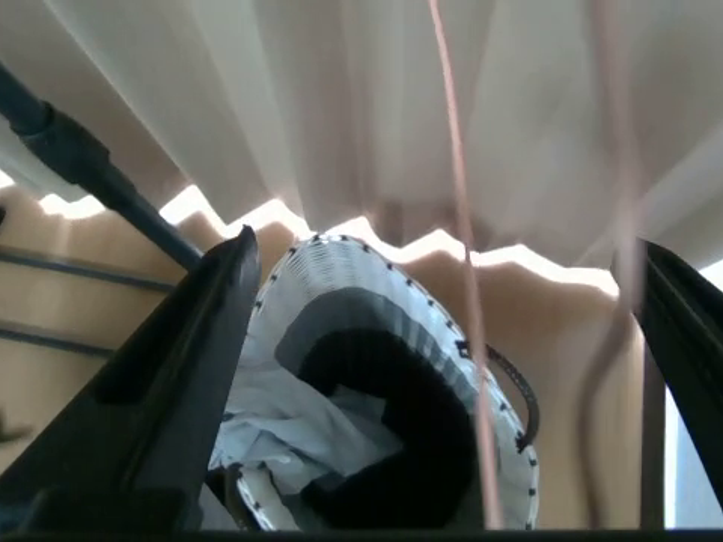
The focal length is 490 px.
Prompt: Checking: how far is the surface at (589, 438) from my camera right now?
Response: Approx. 94.8 cm

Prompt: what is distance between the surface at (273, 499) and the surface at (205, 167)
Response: Approx. 62.1 cm

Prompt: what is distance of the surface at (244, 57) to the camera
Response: Approx. 61.7 cm

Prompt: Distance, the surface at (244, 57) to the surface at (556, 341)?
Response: Approx. 78.4 cm

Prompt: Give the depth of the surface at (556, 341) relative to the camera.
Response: Approx. 99.3 cm

